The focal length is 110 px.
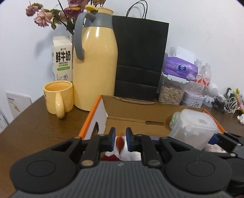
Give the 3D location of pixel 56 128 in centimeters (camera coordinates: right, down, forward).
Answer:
(-16.6, 6.7, 25.3)

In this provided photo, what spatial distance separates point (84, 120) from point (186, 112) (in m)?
0.253

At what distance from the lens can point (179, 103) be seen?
1.435 ft

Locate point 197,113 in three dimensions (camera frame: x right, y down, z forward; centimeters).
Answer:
(11.3, 1.7, 14.3)

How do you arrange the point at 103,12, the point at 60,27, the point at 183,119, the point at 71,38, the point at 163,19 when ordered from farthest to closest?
1. the point at 60,27
2. the point at 163,19
3. the point at 71,38
4. the point at 103,12
5. the point at 183,119

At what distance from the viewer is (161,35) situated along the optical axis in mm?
343

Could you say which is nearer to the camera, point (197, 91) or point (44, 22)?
point (44, 22)

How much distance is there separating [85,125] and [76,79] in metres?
0.181

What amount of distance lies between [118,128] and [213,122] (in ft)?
0.726

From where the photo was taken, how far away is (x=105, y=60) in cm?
28.9

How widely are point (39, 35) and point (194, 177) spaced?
798mm

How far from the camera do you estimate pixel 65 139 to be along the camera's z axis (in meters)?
0.227

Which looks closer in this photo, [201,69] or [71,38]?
[71,38]

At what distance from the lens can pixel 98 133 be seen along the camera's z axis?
0.745ft

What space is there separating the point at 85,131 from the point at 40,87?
2.157ft

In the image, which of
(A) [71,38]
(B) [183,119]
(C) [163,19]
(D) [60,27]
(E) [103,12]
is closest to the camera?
(B) [183,119]

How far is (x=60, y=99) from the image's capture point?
257 millimetres

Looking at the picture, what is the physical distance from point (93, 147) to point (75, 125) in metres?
0.223

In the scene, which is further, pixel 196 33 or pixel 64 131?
pixel 196 33

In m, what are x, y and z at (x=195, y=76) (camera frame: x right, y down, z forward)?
(0.286, -0.099, 0.362)

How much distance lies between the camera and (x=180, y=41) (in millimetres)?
439

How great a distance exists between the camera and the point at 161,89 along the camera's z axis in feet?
1.433

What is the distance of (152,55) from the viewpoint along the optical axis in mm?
386
